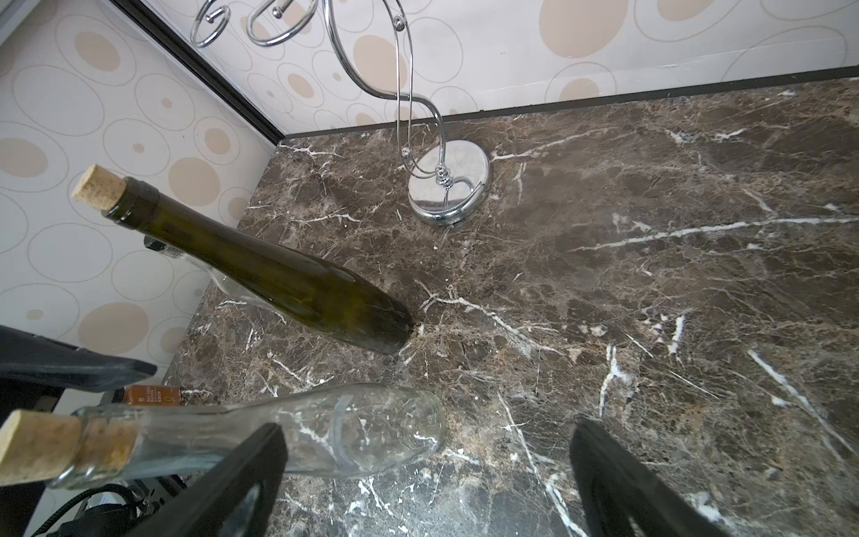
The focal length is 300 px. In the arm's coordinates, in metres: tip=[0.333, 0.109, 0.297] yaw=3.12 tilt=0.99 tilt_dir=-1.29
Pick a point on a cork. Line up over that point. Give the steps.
Cork: pixel (99, 189)
Where the gripper would land: (538, 429)
Error right in the image ≈ -0.181 m
Error up in the image ≈ 0.114 m
Image right, in the arm's axes = (cos(yaw), sin(yaw)) = (cos(3.12), sin(3.12)) = (-1.000, 0.022)
Image up, in the arm's axes = (-sin(yaw), cos(yaw)) = (-0.022, -1.000)
Move = error right × image right + error up × image up = -0.181 × (-1.000, 0.022) + 0.114 × (-0.022, -1.000) = (0.178, -0.118) m
New position = tip + move = (0.333, 0.109) + (0.178, -0.118) = (0.511, -0.009) m
Length of the move = √(0.178² + (-0.118)²) = 0.214 m
Lined up to begin with (within 0.02 m)? 0.214 ≥ 0.02, so no
